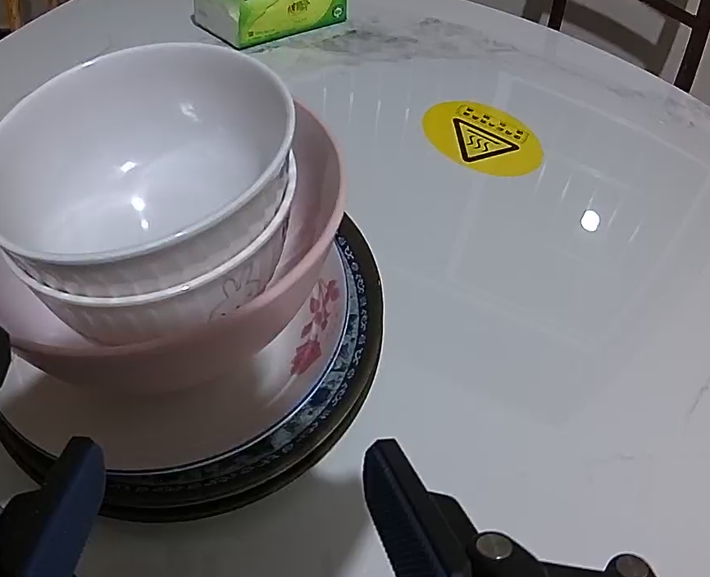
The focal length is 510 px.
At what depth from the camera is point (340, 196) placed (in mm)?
160

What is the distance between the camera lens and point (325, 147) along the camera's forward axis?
0.579 feet

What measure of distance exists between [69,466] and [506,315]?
0.233 metres

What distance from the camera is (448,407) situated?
231 mm

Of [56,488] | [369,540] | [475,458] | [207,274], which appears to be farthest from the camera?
[475,458]

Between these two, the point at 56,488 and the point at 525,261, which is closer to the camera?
the point at 56,488

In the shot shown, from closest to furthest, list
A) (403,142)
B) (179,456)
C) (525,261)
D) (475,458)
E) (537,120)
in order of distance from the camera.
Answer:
(179,456) < (475,458) < (525,261) < (403,142) < (537,120)

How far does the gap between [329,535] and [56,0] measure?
155.5 centimetres

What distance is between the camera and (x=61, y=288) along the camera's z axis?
127 millimetres

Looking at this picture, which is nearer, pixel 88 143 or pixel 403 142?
pixel 88 143

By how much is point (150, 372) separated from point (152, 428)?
0.050 metres

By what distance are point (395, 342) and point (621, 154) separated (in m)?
0.294

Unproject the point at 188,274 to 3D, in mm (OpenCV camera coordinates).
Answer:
(-46, -4, 134)

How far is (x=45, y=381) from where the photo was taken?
0.185m

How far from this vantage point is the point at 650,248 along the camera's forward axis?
317mm

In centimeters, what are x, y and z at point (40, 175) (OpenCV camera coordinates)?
(-12.0, -4.7, 16.6)

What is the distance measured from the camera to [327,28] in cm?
47.5

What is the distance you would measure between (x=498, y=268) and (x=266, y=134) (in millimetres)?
167

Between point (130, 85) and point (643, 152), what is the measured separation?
16.52 inches

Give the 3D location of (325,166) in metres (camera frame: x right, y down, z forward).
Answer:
(-0.010, -0.043, 0.176)

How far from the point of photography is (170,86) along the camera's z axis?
0.610ft

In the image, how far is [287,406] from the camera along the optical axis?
7.06 inches
